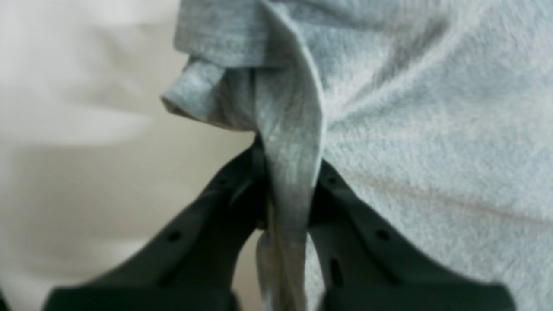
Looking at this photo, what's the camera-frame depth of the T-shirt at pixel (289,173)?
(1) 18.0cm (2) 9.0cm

2

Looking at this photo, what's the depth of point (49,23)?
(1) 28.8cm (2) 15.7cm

2

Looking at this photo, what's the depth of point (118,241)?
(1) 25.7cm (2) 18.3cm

2

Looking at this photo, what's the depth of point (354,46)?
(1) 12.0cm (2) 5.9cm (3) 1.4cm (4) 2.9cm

1

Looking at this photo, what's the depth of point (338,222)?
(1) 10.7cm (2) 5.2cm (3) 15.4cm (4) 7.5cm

4

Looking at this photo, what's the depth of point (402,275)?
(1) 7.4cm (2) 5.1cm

2

